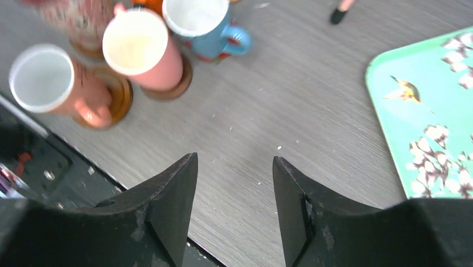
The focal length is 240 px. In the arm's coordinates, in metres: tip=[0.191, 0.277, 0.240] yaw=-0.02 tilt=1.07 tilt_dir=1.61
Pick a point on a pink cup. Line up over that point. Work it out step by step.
Pink cup: at (141, 55)
Spot straight below the gripper: (251, 171)
Offset right in the picture ≈ -0.135 m
Offset up in the picture ≈ 0.146 m
Picture right, in the arm's axes = (cos(yaw), sin(yaw)) = (cos(-0.02), sin(-0.02)) = (1.000, -0.020)
Picture up, in the arm's axes = (-sin(yaw), cos(yaw)) = (0.020, 1.000)
Move = offset right × picture right + offset up × picture up = -0.135 × (1.000, -0.020) + 0.146 × (0.020, 1.000) = (-0.132, 0.149) m
New position = tip + move = (0.191, 0.277) + (-0.132, 0.149) = (0.059, 0.426) m
Distance to move = √((-0.132)² + 0.149²) = 0.199 m
Lined up before the move (within 0.02 m)? 0.199 ≥ 0.02, so no
